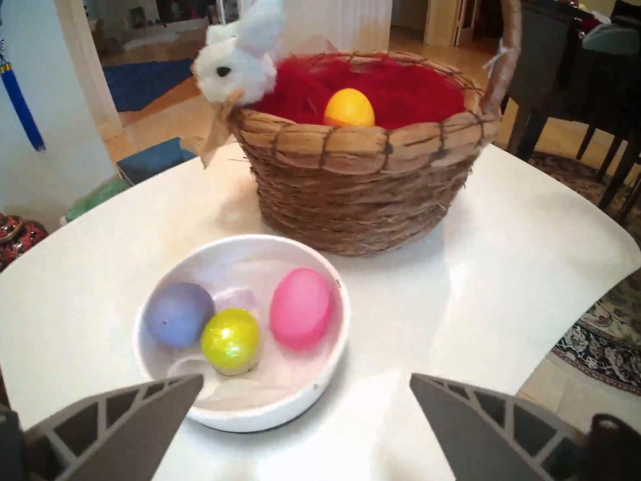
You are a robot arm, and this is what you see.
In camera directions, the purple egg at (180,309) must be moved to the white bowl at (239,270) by 26 mm to the right, 27 mm up and 56 mm forward.
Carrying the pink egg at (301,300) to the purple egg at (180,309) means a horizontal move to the left in the frame.
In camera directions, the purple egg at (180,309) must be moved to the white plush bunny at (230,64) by 24 mm to the right, 172 mm up and 17 mm forward.
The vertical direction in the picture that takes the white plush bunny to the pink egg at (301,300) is down.
